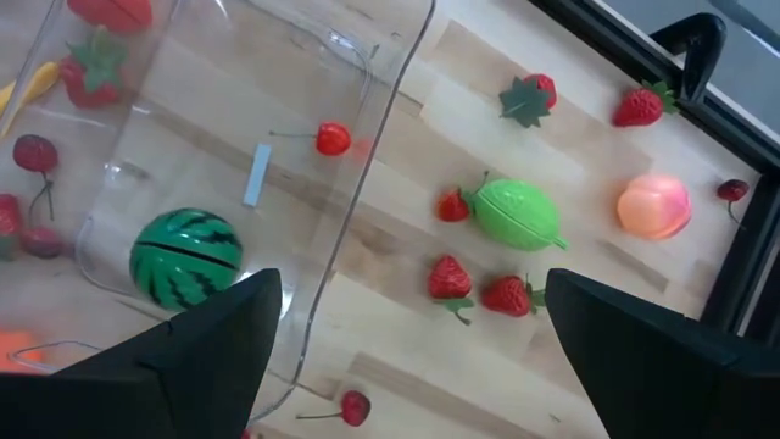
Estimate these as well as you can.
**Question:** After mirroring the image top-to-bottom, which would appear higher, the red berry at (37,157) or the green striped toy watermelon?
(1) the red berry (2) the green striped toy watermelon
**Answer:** (2)

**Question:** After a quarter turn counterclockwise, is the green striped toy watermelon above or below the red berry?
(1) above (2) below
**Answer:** (1)

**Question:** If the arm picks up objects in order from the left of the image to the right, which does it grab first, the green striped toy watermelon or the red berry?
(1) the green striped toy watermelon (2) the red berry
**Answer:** (2)

